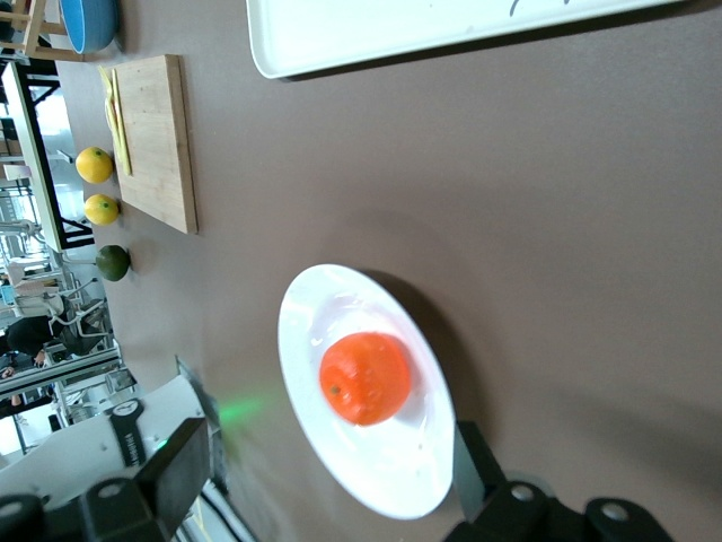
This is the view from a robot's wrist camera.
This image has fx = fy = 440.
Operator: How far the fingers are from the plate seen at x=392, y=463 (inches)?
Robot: 8.9 in.
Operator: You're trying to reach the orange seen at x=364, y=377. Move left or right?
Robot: Right.
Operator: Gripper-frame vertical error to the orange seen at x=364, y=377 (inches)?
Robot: 1.3 in down.
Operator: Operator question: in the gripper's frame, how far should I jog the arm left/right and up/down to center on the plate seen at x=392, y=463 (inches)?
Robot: 1.4 in right and 4.8 in down.
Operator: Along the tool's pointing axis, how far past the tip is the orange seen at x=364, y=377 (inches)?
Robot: 5.7 in.
